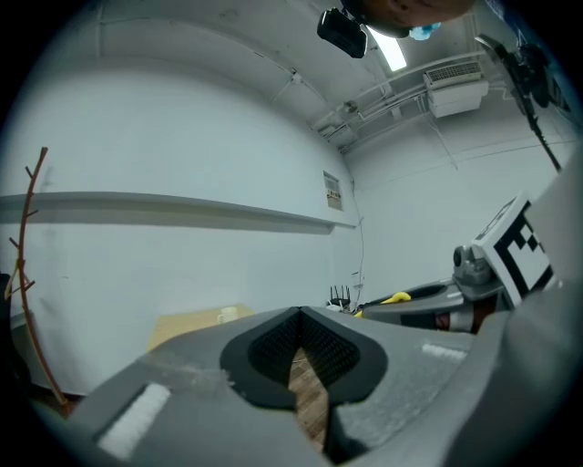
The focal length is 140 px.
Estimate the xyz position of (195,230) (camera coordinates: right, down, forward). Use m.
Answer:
(-0.684, -0.034, 0.824)

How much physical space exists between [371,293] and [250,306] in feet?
6.141

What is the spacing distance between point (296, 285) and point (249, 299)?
50.8 centimetres

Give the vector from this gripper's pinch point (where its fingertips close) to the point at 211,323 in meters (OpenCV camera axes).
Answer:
(-0.451, 0.418, 0.483)

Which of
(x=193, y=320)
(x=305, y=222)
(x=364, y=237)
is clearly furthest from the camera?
(x=364, y=237)

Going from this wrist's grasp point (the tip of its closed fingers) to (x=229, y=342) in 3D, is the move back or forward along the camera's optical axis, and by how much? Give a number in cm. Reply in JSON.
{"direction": "back", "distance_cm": 5.8}

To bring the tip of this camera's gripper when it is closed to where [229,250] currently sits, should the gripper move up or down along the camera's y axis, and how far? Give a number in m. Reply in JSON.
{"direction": "down", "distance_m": 0.060}

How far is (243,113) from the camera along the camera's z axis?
100.9cm

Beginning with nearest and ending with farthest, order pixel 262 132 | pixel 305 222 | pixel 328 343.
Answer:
pixel 328 343 → pixel 262 132 → pixel 305 222

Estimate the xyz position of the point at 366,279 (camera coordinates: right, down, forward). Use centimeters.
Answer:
(116.0, 71.6, 201.2)

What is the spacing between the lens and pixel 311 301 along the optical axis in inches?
56.63

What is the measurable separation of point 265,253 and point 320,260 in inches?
29.36

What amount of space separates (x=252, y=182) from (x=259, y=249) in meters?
0.545

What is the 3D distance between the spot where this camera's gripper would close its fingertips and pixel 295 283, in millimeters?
1301

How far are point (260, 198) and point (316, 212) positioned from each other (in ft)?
2.218

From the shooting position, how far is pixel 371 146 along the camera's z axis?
1906 mm

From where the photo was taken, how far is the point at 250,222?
1114 millimetres

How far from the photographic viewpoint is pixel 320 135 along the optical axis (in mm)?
1872

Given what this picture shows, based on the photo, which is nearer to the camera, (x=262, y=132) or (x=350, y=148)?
(x=262, y=132)

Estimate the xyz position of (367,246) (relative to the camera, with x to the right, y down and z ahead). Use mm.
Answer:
(1156, 182, 2027)

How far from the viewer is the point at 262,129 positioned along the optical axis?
114.3 centimetres

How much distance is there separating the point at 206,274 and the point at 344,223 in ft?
5.652

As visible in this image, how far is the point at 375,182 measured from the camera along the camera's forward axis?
1920mm

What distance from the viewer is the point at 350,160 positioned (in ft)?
7.241

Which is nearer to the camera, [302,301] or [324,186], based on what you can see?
[302,301]

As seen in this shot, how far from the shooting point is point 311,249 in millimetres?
1561
